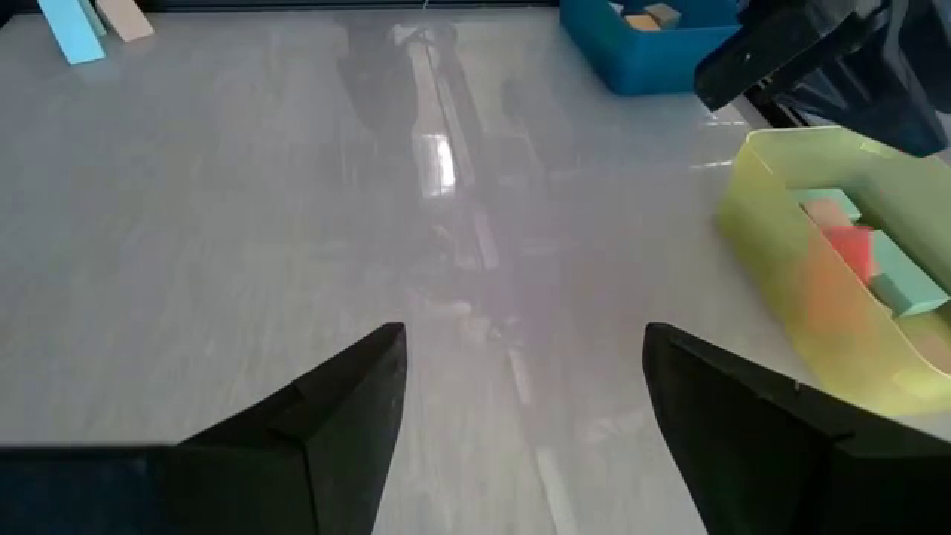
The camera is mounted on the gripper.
The gripper's remaining advance to be level with the pale green block near (907, 289) is 0.191 m.
To grasp the yellow plastic bin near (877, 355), the jaws have to slide right.
Centering the tool tip on the pale green block near (907, 289) calls for a sideways translation of 0.272 m right.
The yellow plastic bin lies ahead of the gripper tips, along the gripper axis, by 0.117 m.
